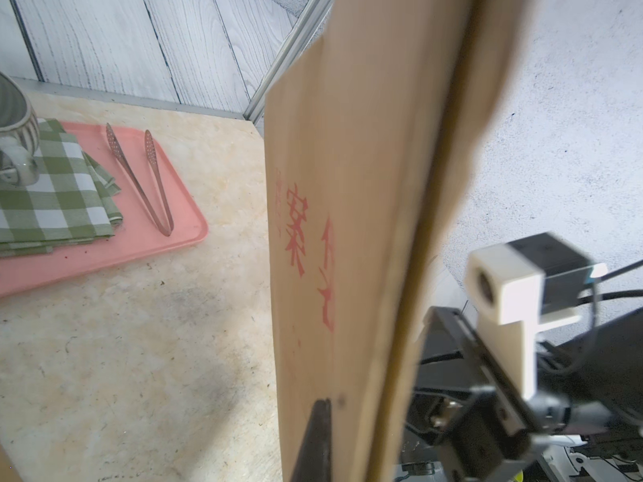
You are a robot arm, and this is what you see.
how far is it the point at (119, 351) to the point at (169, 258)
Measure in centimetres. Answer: 13.6
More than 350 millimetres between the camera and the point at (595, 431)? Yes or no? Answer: No.
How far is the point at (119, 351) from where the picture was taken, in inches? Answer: 12.3
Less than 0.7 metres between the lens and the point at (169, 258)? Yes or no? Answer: Yes.
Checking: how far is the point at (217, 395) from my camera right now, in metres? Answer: 0.358
